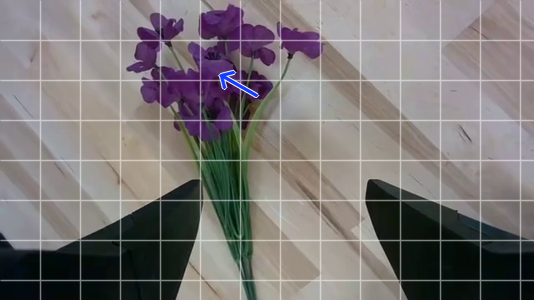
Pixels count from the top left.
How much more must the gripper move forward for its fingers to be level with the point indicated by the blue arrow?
0.08 m

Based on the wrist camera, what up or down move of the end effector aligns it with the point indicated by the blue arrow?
0.04 m up

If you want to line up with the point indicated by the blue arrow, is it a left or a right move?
left

